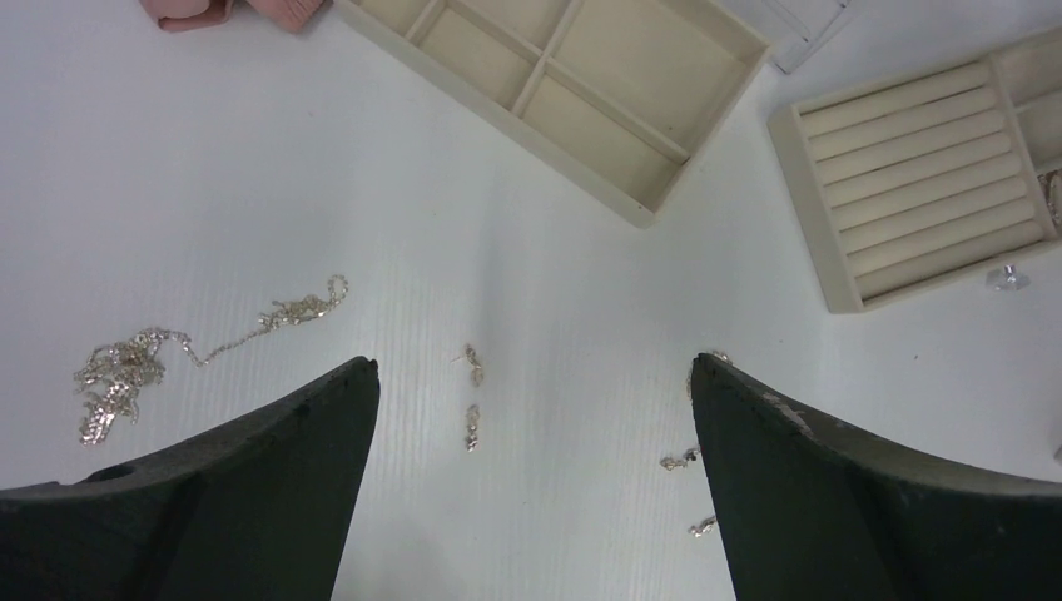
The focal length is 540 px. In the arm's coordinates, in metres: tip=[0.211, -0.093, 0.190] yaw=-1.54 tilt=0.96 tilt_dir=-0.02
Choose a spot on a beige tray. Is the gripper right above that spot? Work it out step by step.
Beige tray: at (916, 153)
Spot straight below the gripper: (513, 356)
Gap right in the picture ~ 0.254 m
Gap up in the picture ~ 0.127 m
Picture right, in the arm's axes = (cos(yaw), sin(yaw)) = (cos(-1.54), sin(-1.54)) = (0.031, -1.000)
Picture up, in the arm's axes = (-sin(yaw), cos(yaw)) = (1.000, 0.031)
Move = gap right * picture right + gap up * picture up = 0.254 * (0.031, -1.000) + 0.127 * (1.000, 0.031) = (0.135, -0.250) m
Goal = tip + move = (0.211, -0.093) + (0.135, -0.250) = (0.346, -0.343) m
Distance to move = sqrt(0.135**2 + (-0.250)**2) = 0.284 m
Lined up (within 0.02 m)? 0.284 >= 0.02, so no
